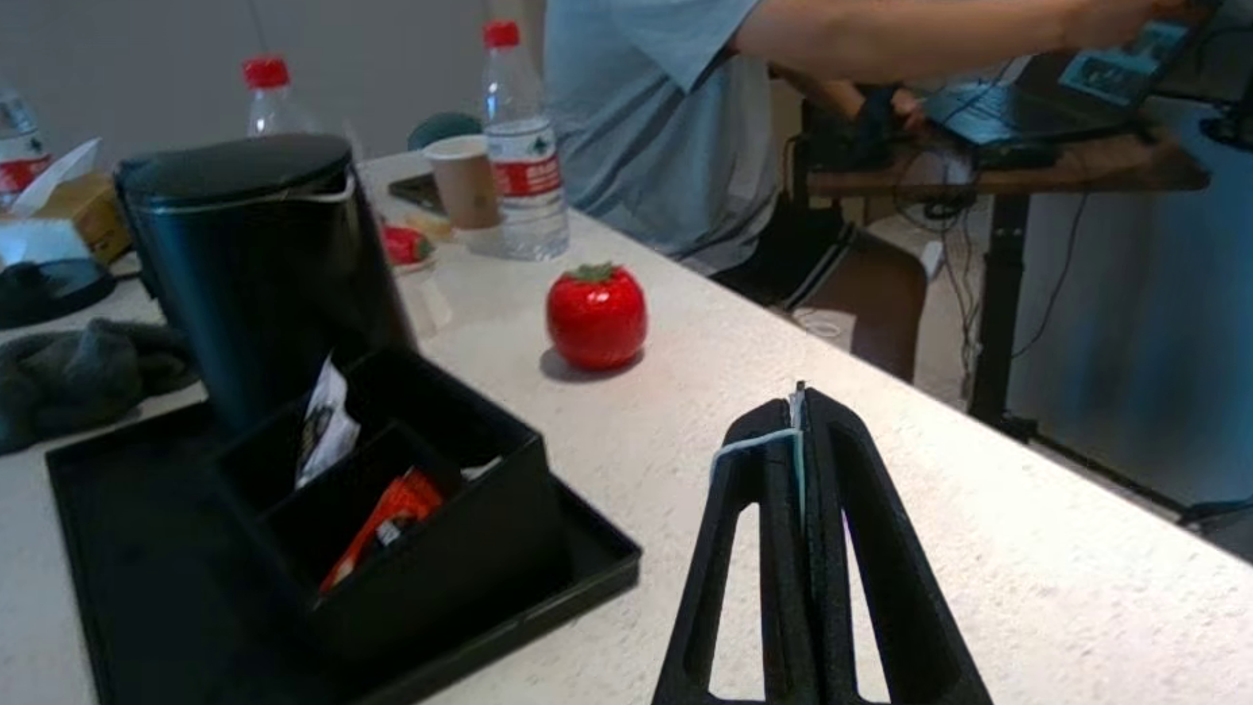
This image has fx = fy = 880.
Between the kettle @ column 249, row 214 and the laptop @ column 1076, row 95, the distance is 124.8cm.
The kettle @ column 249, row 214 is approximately 12.8cm in width.
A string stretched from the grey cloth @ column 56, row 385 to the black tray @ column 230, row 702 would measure 37.2cm.
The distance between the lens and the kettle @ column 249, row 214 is 45.7cm.
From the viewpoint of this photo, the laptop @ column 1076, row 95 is 133.1cm away.
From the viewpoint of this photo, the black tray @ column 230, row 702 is 40.6cm away.
